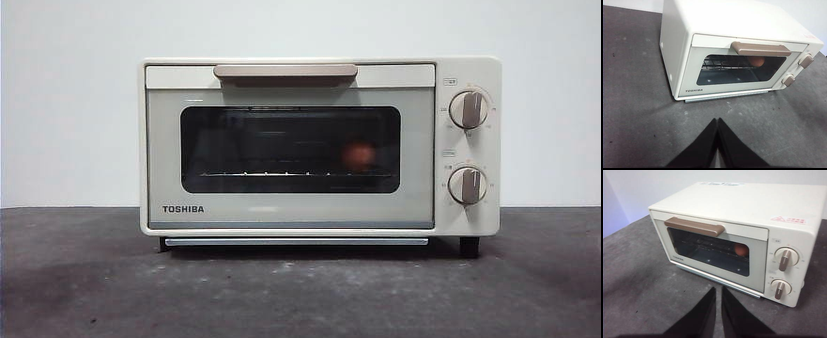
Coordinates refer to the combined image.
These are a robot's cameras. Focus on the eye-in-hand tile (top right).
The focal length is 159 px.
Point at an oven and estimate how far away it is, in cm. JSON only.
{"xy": [740, 52], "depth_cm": 27.5}
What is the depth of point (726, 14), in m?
0.323
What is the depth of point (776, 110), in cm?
48.3
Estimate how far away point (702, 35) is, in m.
0.250
